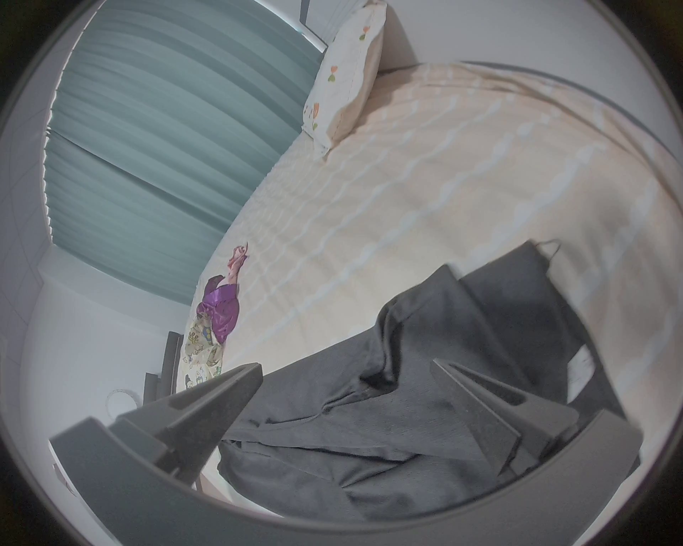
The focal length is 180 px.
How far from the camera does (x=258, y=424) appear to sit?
22.4 centimetres

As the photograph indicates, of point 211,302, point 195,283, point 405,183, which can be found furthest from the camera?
point 195,283

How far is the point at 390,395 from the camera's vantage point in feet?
0.440

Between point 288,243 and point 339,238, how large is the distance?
0.153 m

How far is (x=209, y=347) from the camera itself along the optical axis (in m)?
0.423

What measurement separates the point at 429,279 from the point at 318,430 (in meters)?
0.190

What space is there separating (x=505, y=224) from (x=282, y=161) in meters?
0.966

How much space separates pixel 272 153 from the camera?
1.201 m

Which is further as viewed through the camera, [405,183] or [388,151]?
[388,151]

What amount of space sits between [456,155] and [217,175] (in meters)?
1.630

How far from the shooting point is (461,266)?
140 mm

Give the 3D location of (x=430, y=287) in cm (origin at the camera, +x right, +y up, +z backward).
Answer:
(7.7, -1.2, -14.9)

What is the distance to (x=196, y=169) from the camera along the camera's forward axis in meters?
1.090

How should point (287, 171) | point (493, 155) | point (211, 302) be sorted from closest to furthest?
point (493, 155) → point (211, 302) → point (287, 171)

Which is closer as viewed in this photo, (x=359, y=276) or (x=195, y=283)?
(x=359, y=276)

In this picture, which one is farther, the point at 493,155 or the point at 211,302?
the point at 211,302

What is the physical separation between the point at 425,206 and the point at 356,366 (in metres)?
0.183

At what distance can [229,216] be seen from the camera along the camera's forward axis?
1469 mm

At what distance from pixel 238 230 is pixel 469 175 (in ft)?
3.214

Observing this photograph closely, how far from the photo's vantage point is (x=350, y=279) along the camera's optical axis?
0.221 metres

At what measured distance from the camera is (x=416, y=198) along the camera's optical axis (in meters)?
0.199

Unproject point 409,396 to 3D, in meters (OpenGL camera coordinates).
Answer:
(0.054, -0.098, -0.125)

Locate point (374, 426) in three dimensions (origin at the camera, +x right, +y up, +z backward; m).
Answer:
(0.029, -0.131, -0.129)
